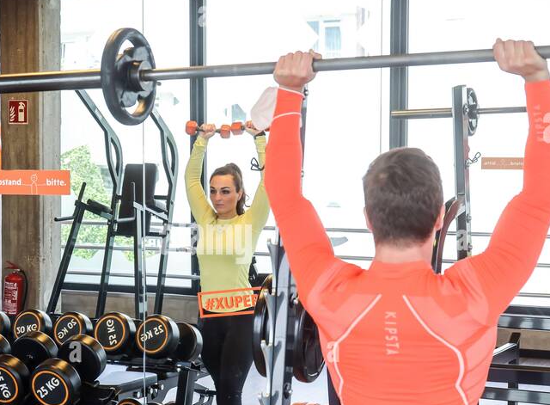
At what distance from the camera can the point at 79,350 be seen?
3.62 metres

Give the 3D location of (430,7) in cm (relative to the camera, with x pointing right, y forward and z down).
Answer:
(53, 331, -66)

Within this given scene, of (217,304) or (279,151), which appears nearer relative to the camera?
(279,151)

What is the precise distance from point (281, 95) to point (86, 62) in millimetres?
2023

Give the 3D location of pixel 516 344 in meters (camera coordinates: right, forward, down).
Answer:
(0.88, 3.48, 0.52)

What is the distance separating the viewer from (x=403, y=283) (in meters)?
1.62

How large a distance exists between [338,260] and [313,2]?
1.81 metres

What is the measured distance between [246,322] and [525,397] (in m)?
1.19

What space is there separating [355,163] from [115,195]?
0.97 metres

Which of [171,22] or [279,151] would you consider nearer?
[279,151]

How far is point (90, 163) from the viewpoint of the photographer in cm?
378

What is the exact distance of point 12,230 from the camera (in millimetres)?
3902

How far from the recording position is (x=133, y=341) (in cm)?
377

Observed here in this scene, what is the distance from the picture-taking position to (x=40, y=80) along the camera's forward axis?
2210 mm

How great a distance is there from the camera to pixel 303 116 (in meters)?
2.12

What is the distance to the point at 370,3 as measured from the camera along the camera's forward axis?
11.0ft

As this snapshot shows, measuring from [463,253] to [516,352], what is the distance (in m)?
0.41

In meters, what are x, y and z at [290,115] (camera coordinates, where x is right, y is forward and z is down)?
(0.03, 1.95, -0.18)

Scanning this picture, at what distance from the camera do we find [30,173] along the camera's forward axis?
3.85m

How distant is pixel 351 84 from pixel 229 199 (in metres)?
0.64
